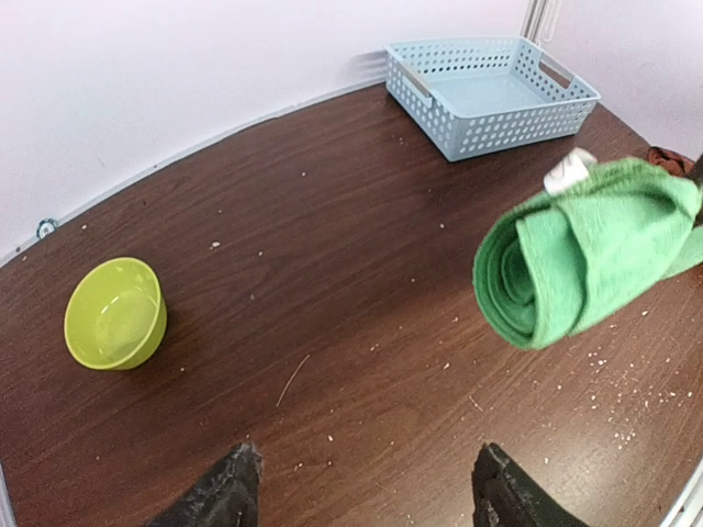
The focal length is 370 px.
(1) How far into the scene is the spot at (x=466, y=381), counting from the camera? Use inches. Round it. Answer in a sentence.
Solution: The distance from the camera to the spot at (x=466, y=381) comes out to 12 in.
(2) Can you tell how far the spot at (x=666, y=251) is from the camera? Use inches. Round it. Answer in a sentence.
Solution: From the viewpoint of this photo, the spot at (x=666, y=251) is 5 in away.
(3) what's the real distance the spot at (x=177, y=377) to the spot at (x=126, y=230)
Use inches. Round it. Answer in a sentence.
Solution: The spot at (x=177, y=377) and the spot at (x=126, y=230) are 8 in apart.
